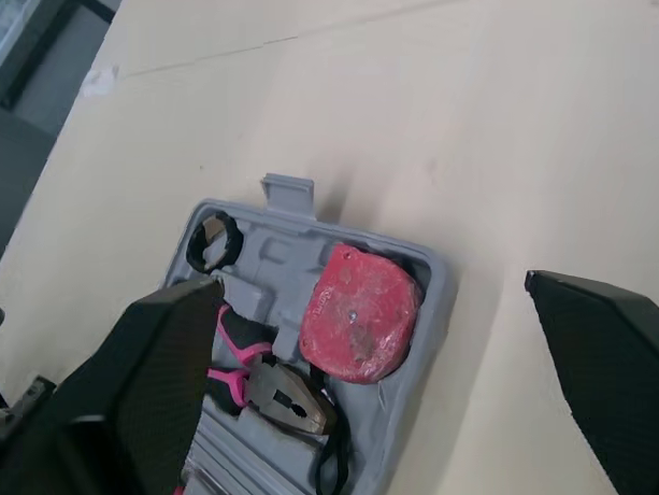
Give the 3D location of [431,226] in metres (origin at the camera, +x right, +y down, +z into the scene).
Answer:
(0.052, -0.010, 0.213)

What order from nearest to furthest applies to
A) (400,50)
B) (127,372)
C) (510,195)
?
(127,372) → (510,195) → (400,50)

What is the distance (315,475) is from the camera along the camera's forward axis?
19.0 cm

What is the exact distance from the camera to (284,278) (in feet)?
0.808

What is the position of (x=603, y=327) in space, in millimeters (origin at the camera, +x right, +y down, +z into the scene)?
(47, 14, 72)

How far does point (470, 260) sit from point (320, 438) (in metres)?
0.108

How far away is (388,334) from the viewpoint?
18.4 centimetres

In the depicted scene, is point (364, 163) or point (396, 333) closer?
point (396, 333)

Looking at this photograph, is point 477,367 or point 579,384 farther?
point 477,367

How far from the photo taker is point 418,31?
0.883 ft

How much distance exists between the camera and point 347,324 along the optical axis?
20.0 centimetres

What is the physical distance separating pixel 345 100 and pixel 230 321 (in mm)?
163

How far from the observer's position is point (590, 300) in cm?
7.5

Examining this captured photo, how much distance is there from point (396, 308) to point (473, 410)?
5.2 centimetres

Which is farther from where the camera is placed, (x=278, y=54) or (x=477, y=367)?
(x=278, y=54)

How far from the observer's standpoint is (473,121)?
0.219m

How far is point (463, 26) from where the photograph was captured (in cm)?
24.8

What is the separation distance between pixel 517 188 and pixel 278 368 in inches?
5.75

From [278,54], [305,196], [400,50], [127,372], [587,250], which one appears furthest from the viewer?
[278,54]

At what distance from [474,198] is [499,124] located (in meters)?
0.041

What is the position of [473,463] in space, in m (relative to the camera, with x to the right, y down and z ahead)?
(0.058, 0.087, 0.168)

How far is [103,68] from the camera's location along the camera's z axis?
0.674m

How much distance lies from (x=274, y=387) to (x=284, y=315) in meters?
0.039
